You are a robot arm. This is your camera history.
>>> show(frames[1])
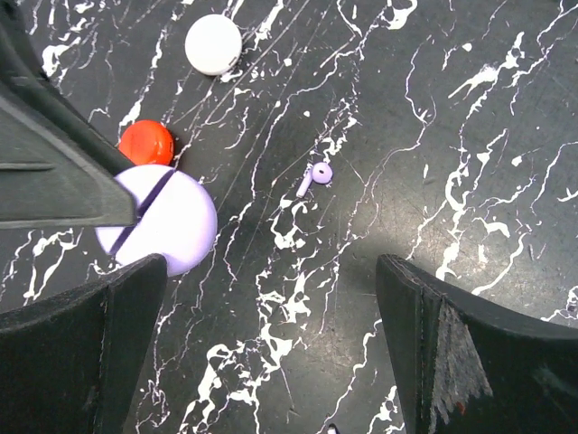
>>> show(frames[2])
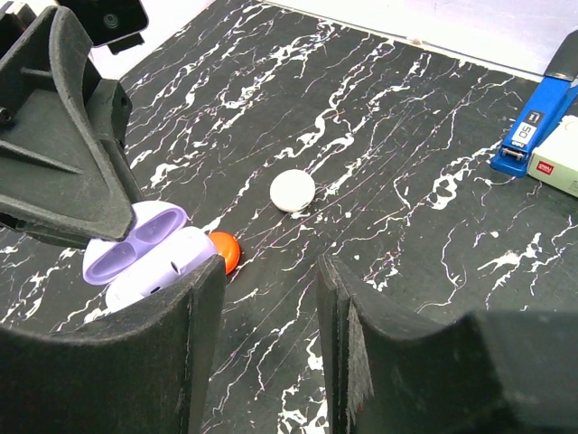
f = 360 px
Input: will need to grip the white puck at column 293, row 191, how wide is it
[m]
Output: 0.050 m
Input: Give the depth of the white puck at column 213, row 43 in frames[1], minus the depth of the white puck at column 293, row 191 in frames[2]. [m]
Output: -0.092 m
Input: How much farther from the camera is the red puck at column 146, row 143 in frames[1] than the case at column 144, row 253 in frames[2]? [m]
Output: 0.148 m
